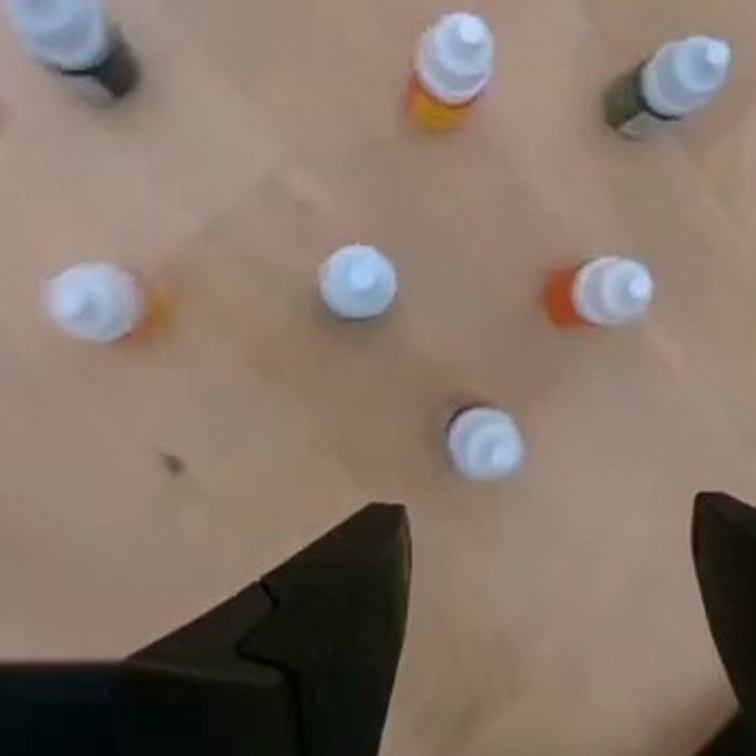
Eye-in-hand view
<question>If your eyes travel down the frame, which of the cap near [485, 437] or the small orange bottle near [450, 77] is the final one they meet?</question>
<answer>The cap.</answer>
<question>Suppose the gripper picks items starting from the bottom of the frame and working up. Which of the cap near [485, 437] or the small orange bottle near [450, 77] does it pick first?</question>
<answer>The cap.</answer>
